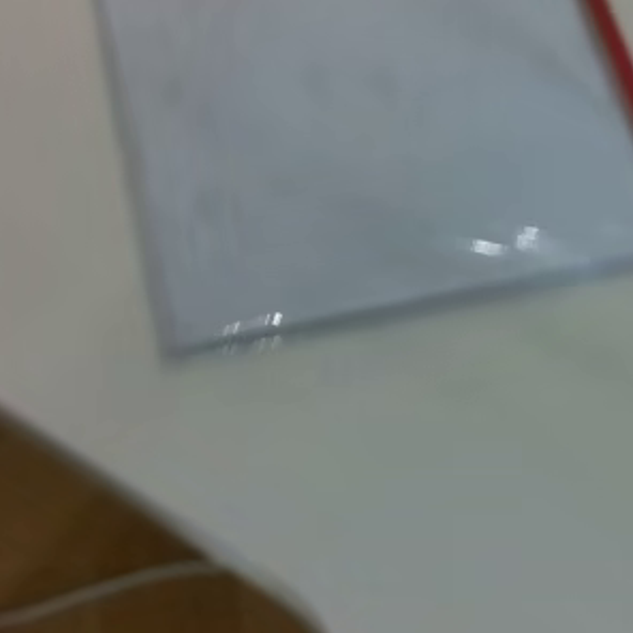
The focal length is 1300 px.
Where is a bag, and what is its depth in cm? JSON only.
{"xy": [351, 112], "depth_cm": 58.2}
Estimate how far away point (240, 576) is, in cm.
48.0
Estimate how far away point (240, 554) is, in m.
0.482
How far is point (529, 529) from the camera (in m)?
0.498
